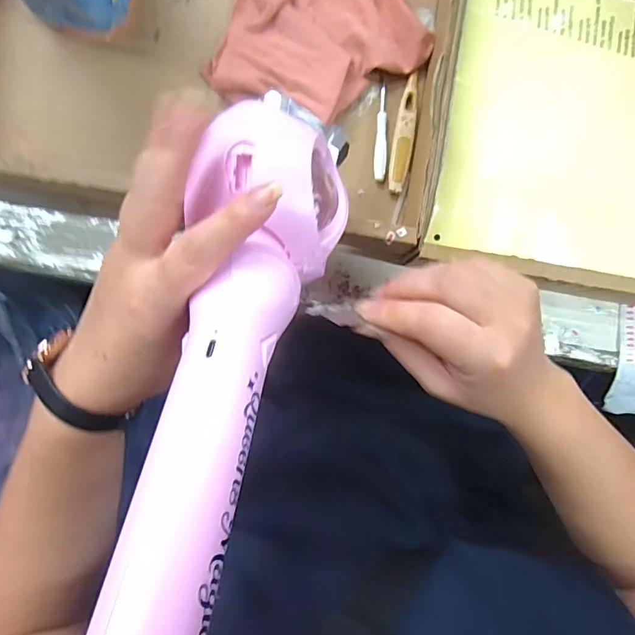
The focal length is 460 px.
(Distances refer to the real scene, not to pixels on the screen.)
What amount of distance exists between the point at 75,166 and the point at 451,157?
10.50 inches

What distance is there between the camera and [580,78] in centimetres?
35.5

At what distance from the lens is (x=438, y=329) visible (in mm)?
221

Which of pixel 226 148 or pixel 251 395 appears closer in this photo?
pixel 251 395

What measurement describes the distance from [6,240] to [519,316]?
0.37 m

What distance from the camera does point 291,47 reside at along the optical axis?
13.81 inches

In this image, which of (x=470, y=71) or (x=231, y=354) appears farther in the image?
(x=470, y=71)

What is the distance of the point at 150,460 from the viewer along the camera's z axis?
0.584 ft

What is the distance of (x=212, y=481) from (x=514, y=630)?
0.16 meters

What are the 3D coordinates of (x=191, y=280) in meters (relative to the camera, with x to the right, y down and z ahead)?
(-0.055, -0.016, 0.210)

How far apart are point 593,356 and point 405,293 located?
0.736ft

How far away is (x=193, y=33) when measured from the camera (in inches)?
14.38

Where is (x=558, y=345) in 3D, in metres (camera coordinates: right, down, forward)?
(0.195, 0.022, 0.364)

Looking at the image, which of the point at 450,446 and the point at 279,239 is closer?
the point at 279,239

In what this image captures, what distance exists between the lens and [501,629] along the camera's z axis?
0.686 ft

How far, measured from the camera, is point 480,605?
222 millimetres

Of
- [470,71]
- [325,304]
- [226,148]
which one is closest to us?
[226,148]

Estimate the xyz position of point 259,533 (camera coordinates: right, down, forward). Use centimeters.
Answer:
(-3.5, 13.4, 28.8)

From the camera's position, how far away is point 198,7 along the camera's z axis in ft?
1.19

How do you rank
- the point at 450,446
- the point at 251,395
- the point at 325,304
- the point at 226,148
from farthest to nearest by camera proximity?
the point at 450,446 > the point at 325,304 > the point at 226,148 > the point at 251,395

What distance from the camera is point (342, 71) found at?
0.35 meters

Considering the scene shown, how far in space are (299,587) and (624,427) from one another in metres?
0.85
